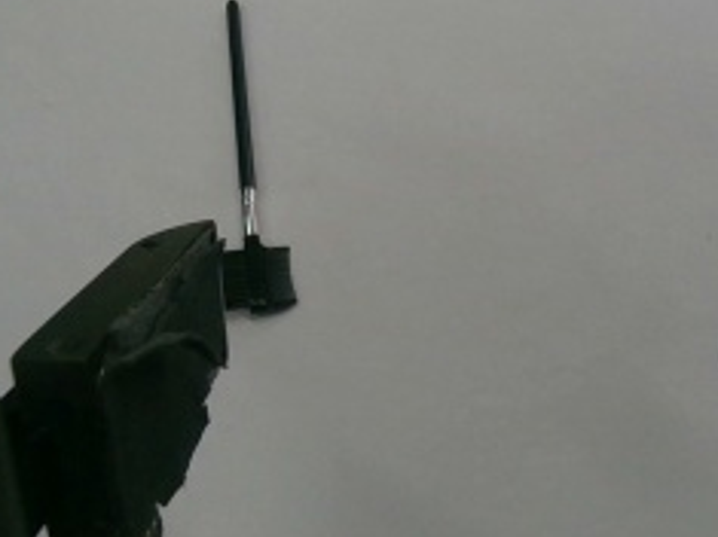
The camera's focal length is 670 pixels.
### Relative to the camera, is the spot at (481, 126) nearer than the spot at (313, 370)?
no

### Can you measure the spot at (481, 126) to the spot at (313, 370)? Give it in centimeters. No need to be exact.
about 11 centimeters

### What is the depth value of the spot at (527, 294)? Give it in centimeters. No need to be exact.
about 21 centimeters

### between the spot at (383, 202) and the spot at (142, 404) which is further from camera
the spot at (383, 202)

